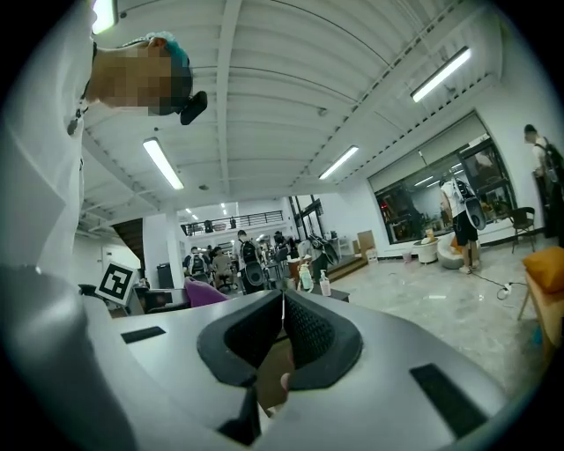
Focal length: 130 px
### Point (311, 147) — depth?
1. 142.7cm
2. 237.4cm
2.

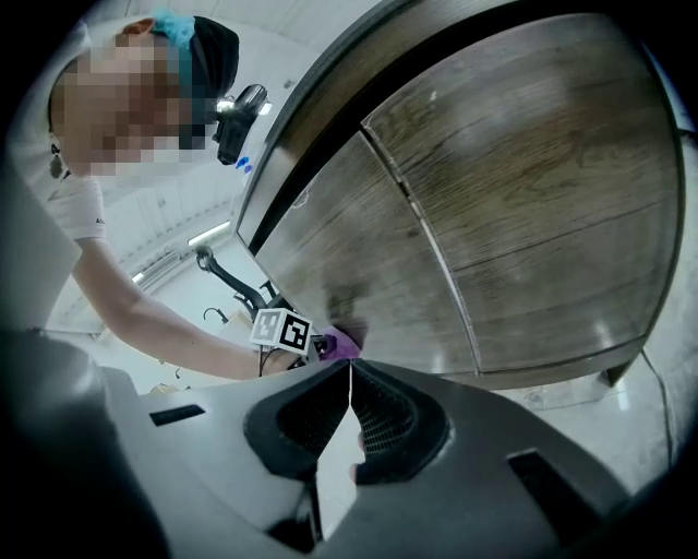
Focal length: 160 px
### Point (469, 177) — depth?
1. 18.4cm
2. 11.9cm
2.

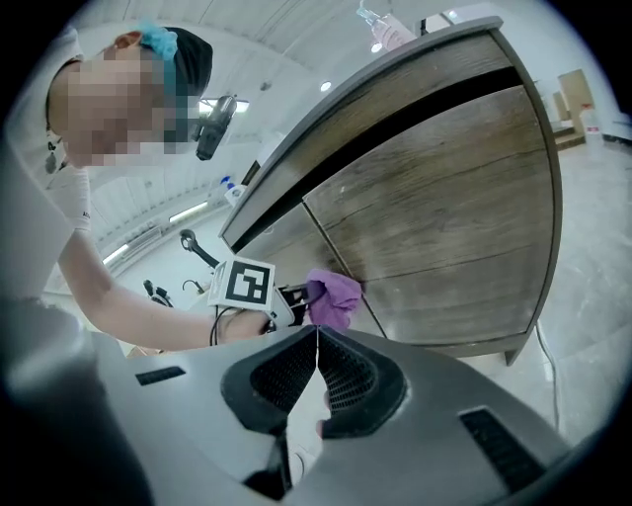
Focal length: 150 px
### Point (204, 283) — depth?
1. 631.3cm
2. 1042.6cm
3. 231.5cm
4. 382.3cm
4.

